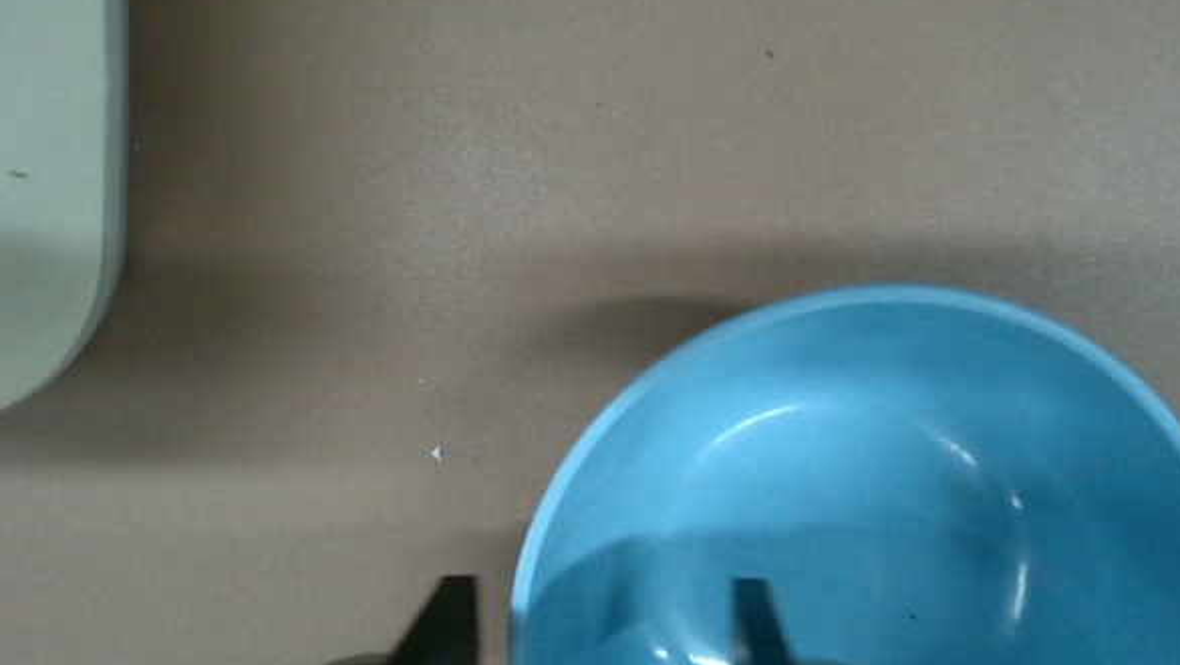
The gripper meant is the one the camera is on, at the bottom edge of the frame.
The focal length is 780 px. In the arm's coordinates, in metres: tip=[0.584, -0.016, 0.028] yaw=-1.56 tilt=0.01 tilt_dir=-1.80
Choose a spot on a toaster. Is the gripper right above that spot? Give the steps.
Toaster: at (53, 121)
Going straight down, the gripper lands at: (603, 633)
Error right in the picture: about -0.096 m
Error up in the picture: about 0.108 m
Picture right, in the arm's axes = (cos(yaw), sin(yaw)) = (cos(-1.56), sin(-1.56)) = (0.011, -1.000)
Picture up, in the arm's axes = (-sin(yaw), cos(yaw)) = (1.000, 0.011)
Move = error right * picture right + error up * picture up = -0.096 * (0.011, -1.000) + 0.108 * (1.000, 0.011) = (0.107, 0.097) m
New position = tip + move = (0.584, -0.016) + (0.107, 0.097) = (0.691, 0.081) m
Distance to move = sqrt(0.107^2 + 0.097^2) = 0.144 m
Lined up (within 0.02 m)? 0.144 >= 0.02, so no
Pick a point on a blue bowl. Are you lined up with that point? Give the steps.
Blue bowl: at (947, 486)
Going straight down, the gripper lands at: (603, 633)
Error right in the picture: about 0.081 m
Error up in the picture: about 0.027 m
Picture right, in the arm's axes = (cos(yaw), sin(yaw)) = (cos(-1.56), sin(-1.56)) = (0.011, -1.000)
Picture up, in the arm's axes = (-sin(yaw), cos(yaw)) = (1.000, 0.011)
Move = error right * picture right + error up * picture up = 0.081 * (0.011, -1.000) + 0.027 * (1.000, 0.011) = (0.028, -0.081) m
New position = tip + move = (0.584, -0.016) + (0.028, -0.081) = (0.612, -0.097) m
Distance to move = sqrt(0.028^2 + (-0.081)^2) = 0.086 m
Lined up (within 0.02 m)? 0.086 >= 0.02, so no
